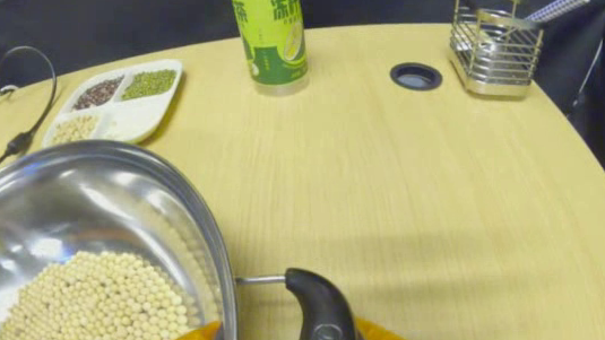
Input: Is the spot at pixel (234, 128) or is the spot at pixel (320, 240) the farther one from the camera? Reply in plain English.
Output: The spot at pixel (234, 128), I'd say.
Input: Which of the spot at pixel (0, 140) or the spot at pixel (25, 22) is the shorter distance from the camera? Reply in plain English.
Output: The nearer one is the spot at pixel (0, 140).
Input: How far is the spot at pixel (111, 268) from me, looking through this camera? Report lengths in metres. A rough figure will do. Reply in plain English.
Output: 0.22 metres or so.
